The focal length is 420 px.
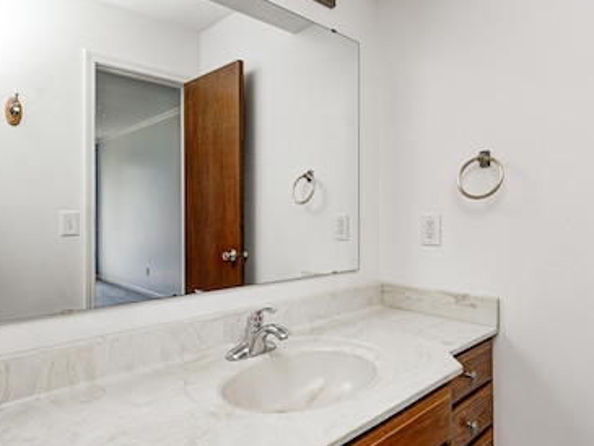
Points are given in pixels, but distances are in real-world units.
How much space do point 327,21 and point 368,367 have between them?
1214 millimetres

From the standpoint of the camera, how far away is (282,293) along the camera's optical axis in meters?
1.40

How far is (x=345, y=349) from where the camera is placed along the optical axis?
49.2 inches

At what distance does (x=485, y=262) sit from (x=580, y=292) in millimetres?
277

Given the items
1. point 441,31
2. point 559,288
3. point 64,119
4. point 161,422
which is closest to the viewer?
point 161,422

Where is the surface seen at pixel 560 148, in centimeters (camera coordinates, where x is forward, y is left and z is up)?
(130, -81, 23)

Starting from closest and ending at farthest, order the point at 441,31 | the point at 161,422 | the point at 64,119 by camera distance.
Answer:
the point at 161,422
the point at 64,119
the point at 441,31

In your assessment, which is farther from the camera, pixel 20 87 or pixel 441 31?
pixel 441 31

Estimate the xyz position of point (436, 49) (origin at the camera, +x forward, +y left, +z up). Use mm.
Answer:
(1568, -524, 654)

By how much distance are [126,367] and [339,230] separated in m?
0.88

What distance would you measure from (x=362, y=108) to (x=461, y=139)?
1.36 ft

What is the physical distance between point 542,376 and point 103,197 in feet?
4.61

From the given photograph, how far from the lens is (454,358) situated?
1.20 m

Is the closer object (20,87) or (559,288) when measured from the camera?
(20,87)

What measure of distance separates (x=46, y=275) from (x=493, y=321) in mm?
1336

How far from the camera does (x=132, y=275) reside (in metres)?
1.07

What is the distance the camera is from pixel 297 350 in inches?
48.5

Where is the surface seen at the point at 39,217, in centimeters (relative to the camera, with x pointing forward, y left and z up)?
(93, 58, 1)

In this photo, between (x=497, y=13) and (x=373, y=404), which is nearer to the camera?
(x=373, y=404)

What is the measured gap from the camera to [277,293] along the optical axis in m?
1.38

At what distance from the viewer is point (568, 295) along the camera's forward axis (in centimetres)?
129

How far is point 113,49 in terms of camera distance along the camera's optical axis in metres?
1.04

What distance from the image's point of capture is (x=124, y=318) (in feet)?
3.39
